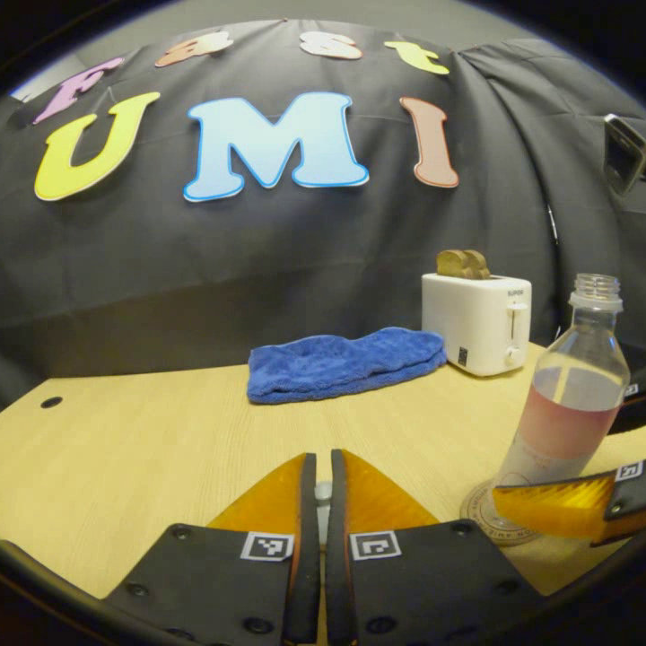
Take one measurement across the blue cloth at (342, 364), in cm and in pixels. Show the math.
Physical size ≈ 37.3 cm
Opposite edges: (249, 375), (444, 353)
Size in the image = √((444 − 249)² + (375 − 353)²) = 196 px
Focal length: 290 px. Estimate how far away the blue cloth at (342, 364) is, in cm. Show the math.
Distance from the camera = focal length × physical size ÷ size in the image = 290 × 37.3 ÷ 196 = 55.2 cm
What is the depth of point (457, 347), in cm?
49.5
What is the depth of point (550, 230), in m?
0.625
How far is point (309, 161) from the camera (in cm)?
52.1
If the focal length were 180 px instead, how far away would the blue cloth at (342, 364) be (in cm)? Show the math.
Distance from the camera = focal length × physical size ÷ size in the image = 180 × 37.3 ÷ 196 = 34.3 cm
